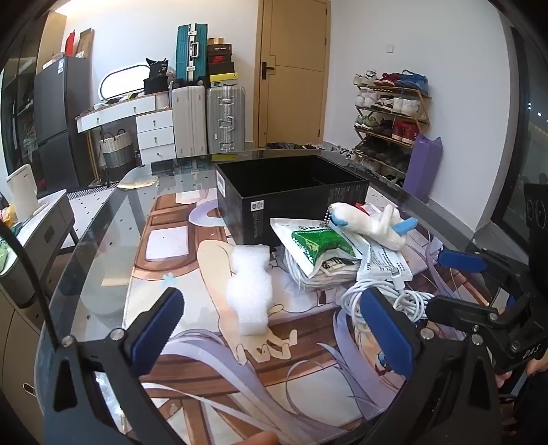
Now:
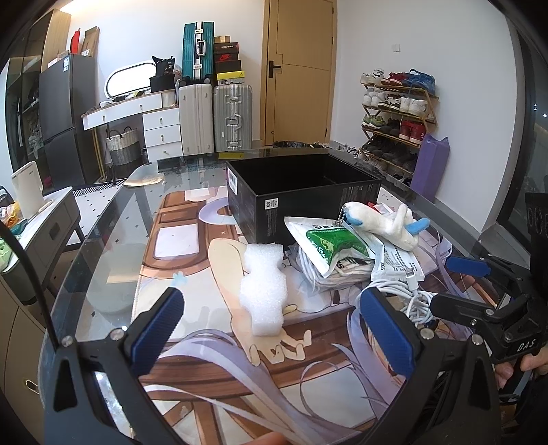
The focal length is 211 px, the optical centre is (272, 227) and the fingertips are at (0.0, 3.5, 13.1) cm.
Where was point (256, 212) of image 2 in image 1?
[242, 214]
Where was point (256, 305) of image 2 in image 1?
[242, 305]
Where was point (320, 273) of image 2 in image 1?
[304, 273]
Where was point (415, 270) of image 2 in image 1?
[402, 269]
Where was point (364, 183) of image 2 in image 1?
[351, 184]
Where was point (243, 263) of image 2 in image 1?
[231, 264]
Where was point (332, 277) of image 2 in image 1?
[317, 277]
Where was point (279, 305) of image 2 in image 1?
[264, 305]
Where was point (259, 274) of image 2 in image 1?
[246, 274]
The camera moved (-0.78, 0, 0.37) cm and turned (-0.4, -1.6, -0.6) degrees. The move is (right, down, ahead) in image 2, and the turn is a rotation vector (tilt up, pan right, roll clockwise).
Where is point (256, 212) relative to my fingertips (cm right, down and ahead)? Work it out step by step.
Match in image 1: (242, 214)
Lens distortion: small
Without the rotation = (242, 214) rotated by (0.4, 1.6, 0.6) degrees = (248, 212)
Parallax in x = 248 - 256 = -8 px, too small to triangulate
Depth: about 19.2 cm
Right of the camera = (x - centre x) * depth / focal length = (256 - 272) * 19.2 / 211 = -1.5 cm
Down from the camera = (y - centre y) * depth / focal length = (212 - 227) * 19.2 / 211 = -1.4 cm
From the fingertips = (right, down, depth) - fingertips = (-1.5, -1.4, 19.2) - (0.0, 3.5, 13.1) = (-1.5, -4.9, 6.1) cm
Between the fingers? no
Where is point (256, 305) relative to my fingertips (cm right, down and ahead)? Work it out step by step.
Match in image 1: (242, 305)
Lens distortion: small
Without the rotation = (242, 305) rotated by (0.4, 1.6, 0.6) degrees = (247, 303)
Parallax in x = 247 - 256 = -9 px, too small to triangulate
Depth: about 15.3 cm
Right of the camera: about -1.3 cm
Down from the camera: about 6.0 cm
From the fingertips = (right, down, depth) - fingertips = (-1.3, 6.0, 15.3) - (0.0, 3.5, 13.1) = (-1.3, 2.5, 2.2) cm
Between the fingers? no
